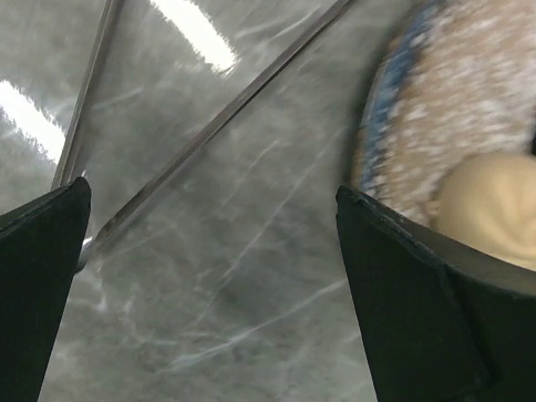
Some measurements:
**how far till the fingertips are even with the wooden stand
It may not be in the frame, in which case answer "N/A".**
N/A

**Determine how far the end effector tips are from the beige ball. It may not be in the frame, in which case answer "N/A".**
~12.6 centimetres

